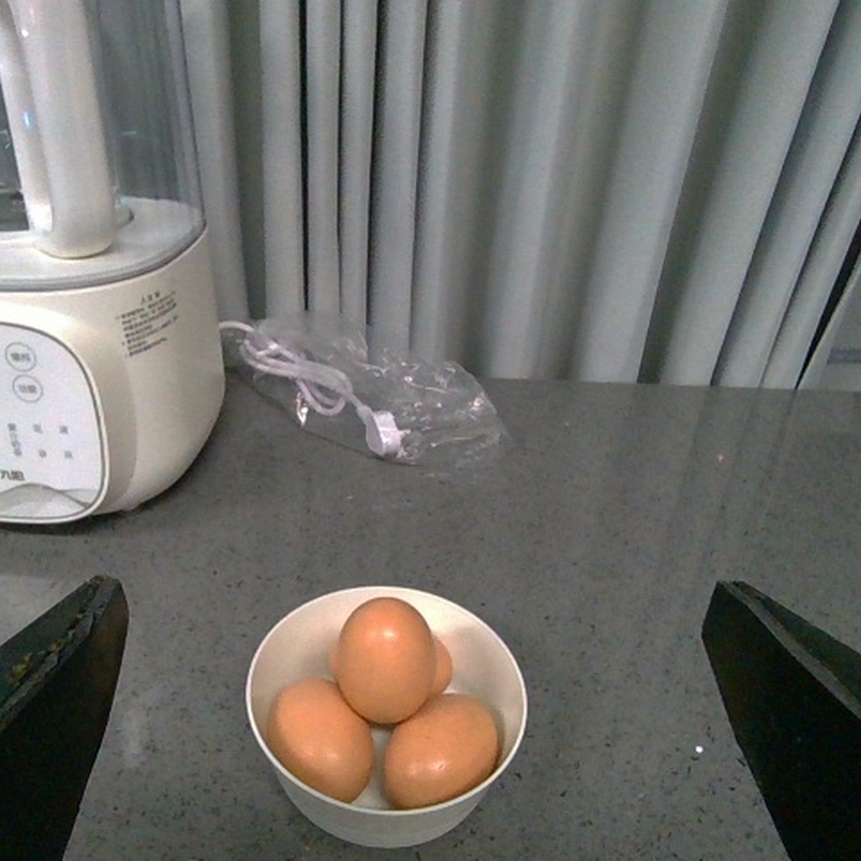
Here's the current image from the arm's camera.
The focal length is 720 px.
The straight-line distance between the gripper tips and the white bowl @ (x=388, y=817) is 197 mm.
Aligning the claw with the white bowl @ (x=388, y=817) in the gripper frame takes 7 mm to the right and 180 mm down.
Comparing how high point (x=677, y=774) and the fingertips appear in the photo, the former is lower.
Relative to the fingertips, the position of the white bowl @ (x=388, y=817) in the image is lower.
